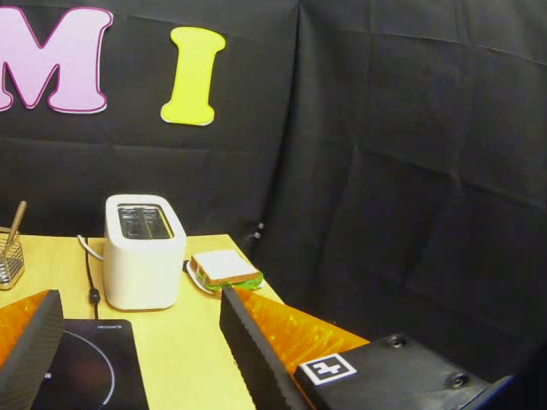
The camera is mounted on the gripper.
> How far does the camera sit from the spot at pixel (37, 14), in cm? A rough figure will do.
49 cm
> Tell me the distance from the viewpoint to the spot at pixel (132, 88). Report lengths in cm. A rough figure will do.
73 cm
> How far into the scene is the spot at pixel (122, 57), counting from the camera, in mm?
676 mm
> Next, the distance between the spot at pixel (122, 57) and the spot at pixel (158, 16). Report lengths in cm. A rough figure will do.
17 cm
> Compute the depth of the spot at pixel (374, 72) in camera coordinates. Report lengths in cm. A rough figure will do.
83 cm
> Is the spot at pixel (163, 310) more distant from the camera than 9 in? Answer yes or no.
Yes
